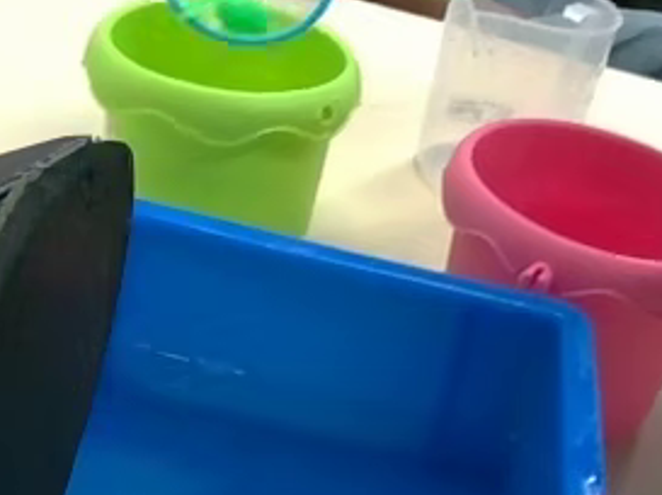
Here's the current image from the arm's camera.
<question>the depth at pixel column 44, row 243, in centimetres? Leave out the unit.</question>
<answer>7.6</answer>
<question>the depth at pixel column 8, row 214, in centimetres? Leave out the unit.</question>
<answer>7.5</answer>
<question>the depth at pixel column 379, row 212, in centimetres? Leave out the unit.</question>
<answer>47.6</answer>
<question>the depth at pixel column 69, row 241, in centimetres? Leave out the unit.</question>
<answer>8.3</answer>
